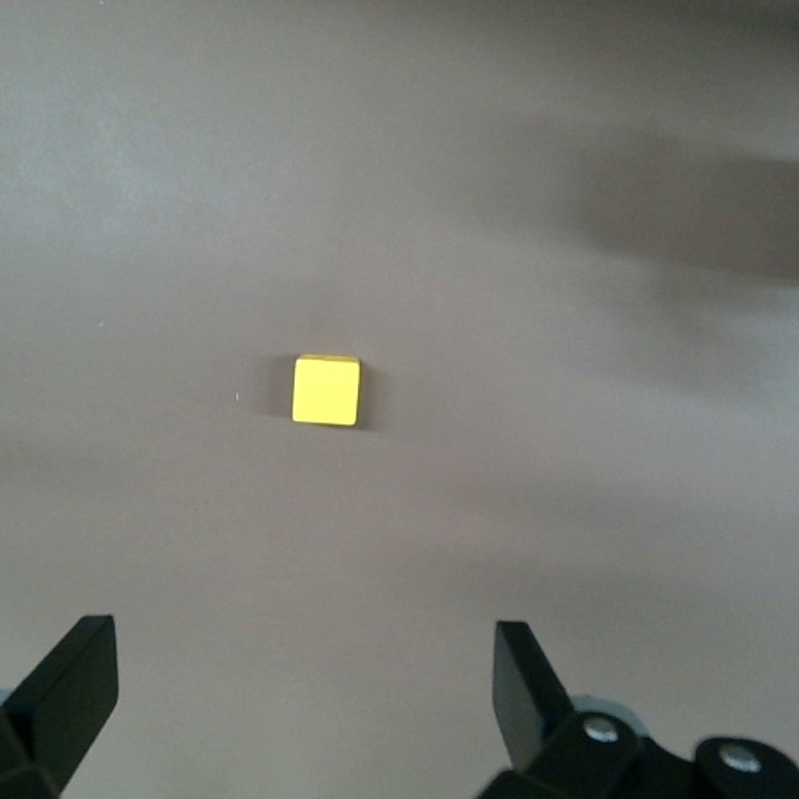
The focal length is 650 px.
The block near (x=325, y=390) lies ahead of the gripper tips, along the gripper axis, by 13.4 inches.
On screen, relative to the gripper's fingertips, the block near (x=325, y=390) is higher.
